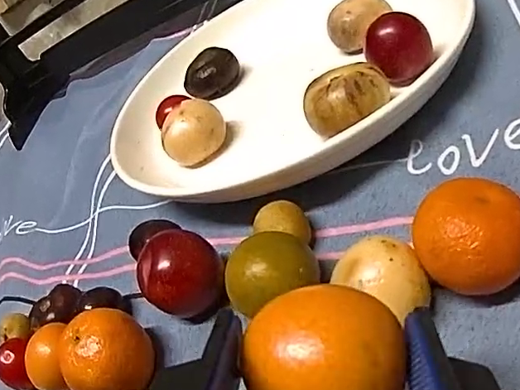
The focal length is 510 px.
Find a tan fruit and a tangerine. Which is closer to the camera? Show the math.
Tan fruit: pixel (382, 268), depth ~ 17.0 cm
Tangerine: pixel (322, 350), depth ~ 10.1 cm
Depths: 10.1 < 17.0
Answer: tangerine
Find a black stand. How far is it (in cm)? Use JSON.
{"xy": [32, 81], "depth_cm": 56.7}
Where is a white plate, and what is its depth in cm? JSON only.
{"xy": [281, 44], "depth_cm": 38.1}
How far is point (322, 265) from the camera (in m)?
0.223
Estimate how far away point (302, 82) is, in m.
0.331
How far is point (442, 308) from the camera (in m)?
0.183
